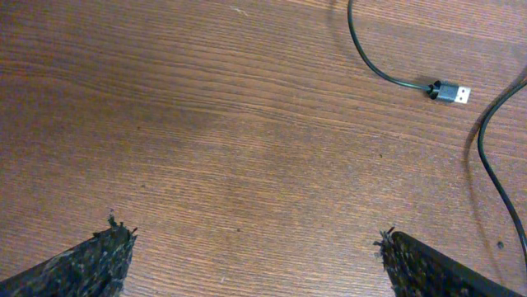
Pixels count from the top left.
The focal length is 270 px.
Locate a plug with one point.
=> (452,93)
